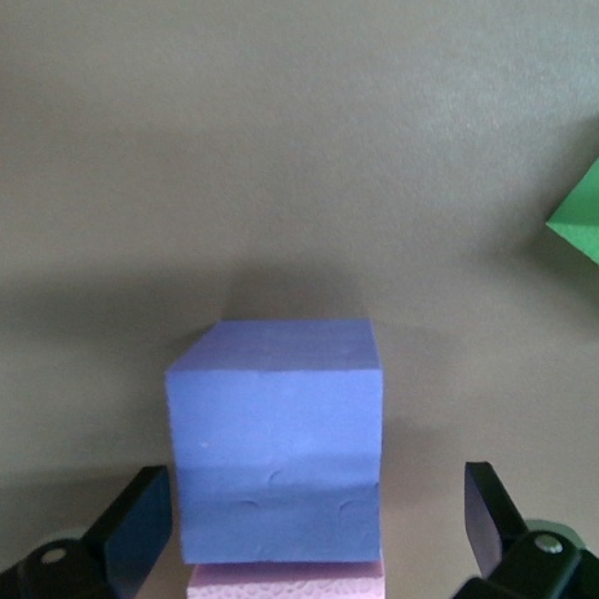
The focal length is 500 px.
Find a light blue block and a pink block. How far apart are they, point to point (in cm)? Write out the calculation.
Light blue block: at (274, 399), depth ≈ 13.1 cm
Pink block: at (254, 580), depth ≈ 14.3 cm
Gap across the image ≈ 5.6 cm
Depth gap = 14.3 − 13.1 = 1.2 cm
Total distance = √(gap across the image² + depth gap²) = √(5.6² + 1.2²) = 5.7 cm
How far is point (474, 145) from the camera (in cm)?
18.6
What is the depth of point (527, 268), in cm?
19.4
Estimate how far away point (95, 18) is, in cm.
17.7
